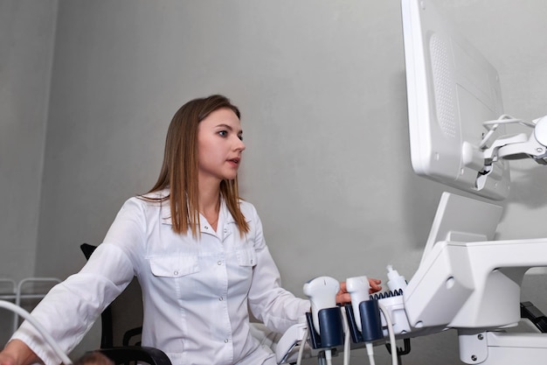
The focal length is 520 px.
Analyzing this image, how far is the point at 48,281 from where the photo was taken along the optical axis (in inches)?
114

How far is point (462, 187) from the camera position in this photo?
97cm

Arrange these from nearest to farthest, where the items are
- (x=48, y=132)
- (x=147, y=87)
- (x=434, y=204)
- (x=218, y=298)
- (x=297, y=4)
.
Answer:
(x=218, y=298) → (x=434, y=204) → (x=297, y=4) → (x=147, y=87) → (x=48, y=132)

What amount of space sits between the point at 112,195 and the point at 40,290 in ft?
2.60

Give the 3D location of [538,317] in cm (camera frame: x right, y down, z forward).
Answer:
(54, 27, 105)

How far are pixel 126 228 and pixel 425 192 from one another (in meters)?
0.92

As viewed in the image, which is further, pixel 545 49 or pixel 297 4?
pixel 297 4

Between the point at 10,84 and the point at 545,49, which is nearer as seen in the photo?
the point at 545,49

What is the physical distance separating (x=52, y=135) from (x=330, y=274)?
2.13 metres

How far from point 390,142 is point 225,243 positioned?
67 centimetres

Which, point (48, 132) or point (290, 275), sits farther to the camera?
point (48, 132)

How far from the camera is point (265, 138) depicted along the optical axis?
2.05 meters

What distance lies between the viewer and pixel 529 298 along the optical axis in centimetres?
144

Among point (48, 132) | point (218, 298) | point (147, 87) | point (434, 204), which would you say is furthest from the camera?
point (48, 132)

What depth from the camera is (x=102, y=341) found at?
5.22 feet

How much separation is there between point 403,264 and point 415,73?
91 cm

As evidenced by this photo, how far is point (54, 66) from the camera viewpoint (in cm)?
326

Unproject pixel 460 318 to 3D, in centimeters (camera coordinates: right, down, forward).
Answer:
(30, 22, 83)

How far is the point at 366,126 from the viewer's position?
1.78 m

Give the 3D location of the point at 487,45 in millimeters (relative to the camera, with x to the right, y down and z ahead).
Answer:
(660, -421, 1599)

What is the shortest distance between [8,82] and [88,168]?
0.78m

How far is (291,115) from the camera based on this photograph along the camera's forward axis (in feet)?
6.51

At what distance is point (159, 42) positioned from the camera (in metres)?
2.61
